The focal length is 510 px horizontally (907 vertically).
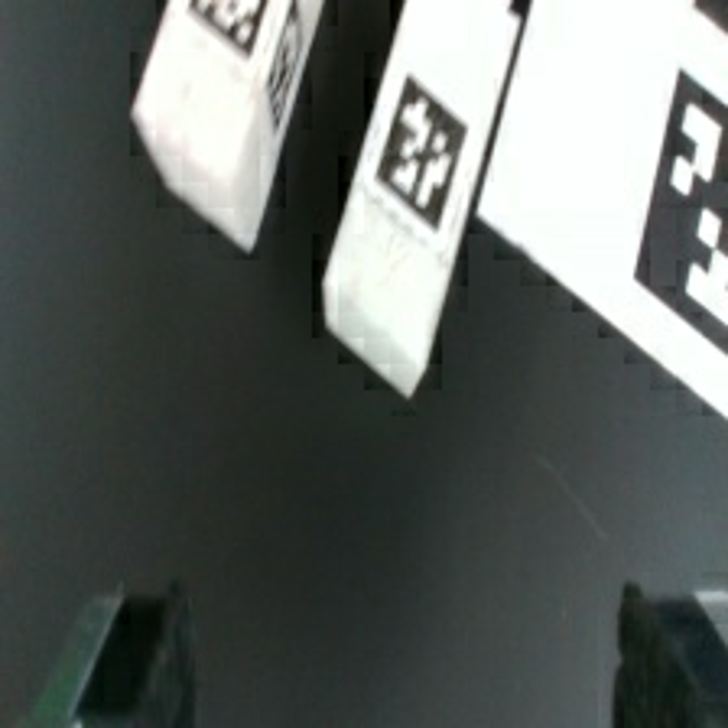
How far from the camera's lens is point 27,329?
0.541 ft

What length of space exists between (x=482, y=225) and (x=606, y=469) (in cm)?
6.0

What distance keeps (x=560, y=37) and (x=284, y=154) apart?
10.0 cm

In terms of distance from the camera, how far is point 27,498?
0.159 m

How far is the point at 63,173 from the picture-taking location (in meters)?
0.171

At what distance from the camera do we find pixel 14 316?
0.165 m

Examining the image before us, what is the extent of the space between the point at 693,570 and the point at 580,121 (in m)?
0.092

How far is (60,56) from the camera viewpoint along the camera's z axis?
0.175 m

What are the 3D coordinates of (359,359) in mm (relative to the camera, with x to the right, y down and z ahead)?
(-3, 0, 168)

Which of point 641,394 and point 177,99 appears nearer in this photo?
point 177,99

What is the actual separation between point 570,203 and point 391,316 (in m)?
0.078

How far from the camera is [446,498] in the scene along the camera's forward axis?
165 mm

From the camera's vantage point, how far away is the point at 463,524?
0.164 m

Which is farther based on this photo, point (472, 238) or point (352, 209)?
point (472, 238)

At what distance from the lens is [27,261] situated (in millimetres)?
167

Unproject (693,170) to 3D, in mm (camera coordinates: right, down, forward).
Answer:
(114, -37, 181)

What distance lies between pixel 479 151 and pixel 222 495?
0.098m

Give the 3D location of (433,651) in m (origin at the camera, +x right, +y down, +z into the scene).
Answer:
(0.020, 0.051, 0.159)

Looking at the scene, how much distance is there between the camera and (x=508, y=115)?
0.588 ft

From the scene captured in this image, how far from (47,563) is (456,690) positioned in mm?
127

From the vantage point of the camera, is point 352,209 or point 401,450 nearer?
point 352,209
